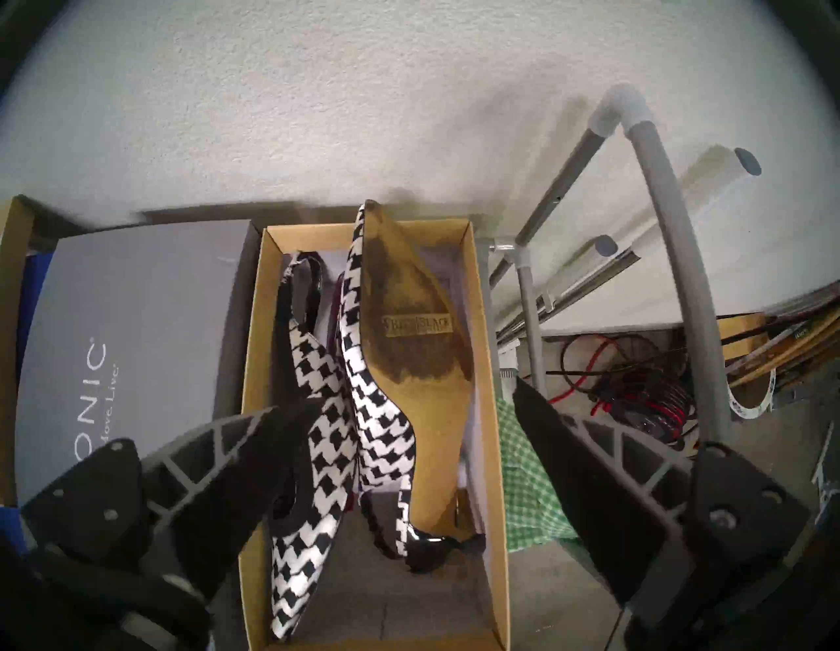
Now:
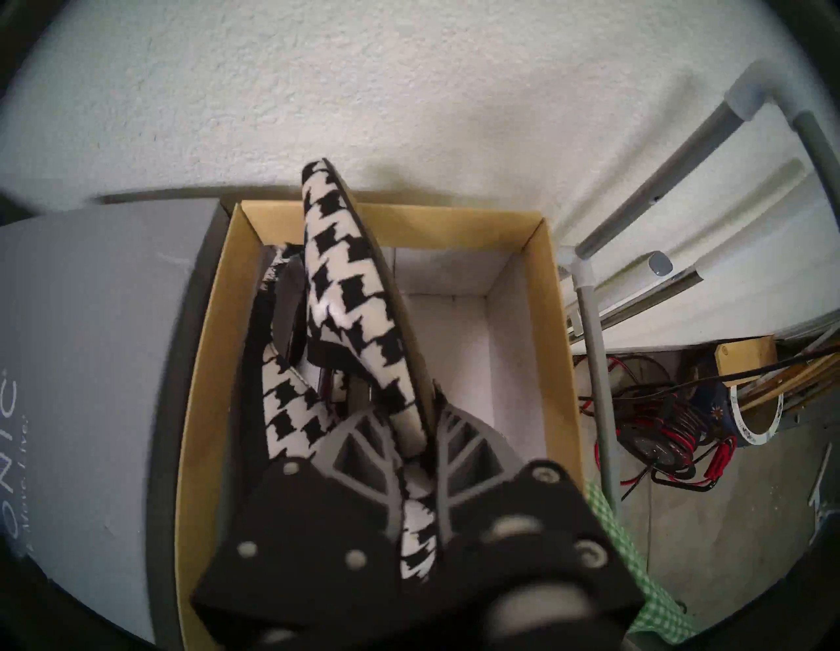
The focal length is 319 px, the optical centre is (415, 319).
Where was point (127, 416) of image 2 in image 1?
[202, 354]
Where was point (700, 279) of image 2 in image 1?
[637, 258]
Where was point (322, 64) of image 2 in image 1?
[310, 122]
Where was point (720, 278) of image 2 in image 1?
hidden
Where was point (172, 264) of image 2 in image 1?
[225, 262]
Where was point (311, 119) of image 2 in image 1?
[307, 157]
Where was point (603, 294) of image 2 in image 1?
[565, 275]
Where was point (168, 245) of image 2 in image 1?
[220, 251]
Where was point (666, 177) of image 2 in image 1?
[561, 183]
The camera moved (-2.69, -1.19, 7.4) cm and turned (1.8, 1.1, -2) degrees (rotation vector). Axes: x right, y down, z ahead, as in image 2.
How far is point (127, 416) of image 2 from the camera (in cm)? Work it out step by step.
Match in image 1: (202, 354)
Lens distortion: too large to triangulate
Depth ≈ 8.9 cm
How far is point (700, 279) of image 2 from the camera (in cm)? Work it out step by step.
Match in image 1: (637, 258)
Lens distortion: too large to triangulate
Depth ≈ 26.6 cm
